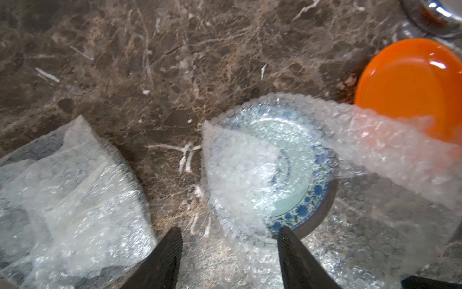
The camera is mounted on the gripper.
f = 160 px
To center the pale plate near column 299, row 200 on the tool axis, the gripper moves 8 cm right and 5 cm down.
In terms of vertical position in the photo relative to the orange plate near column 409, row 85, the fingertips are further down.
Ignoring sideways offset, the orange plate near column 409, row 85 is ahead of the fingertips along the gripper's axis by 15 cm.
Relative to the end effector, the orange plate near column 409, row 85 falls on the right.
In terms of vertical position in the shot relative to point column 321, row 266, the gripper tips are further up.
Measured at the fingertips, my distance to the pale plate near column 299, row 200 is 13 cm.
